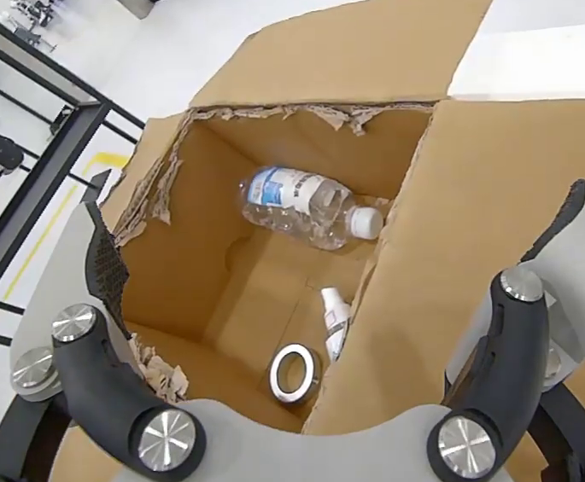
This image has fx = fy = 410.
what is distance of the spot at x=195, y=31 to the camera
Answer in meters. 3.148
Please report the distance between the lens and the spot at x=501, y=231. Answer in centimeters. 17.4
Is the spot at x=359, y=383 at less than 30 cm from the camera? Yes
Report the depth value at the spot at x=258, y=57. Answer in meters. 0.390
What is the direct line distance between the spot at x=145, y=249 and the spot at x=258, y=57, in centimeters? 22.8
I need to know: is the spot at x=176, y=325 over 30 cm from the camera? Yes
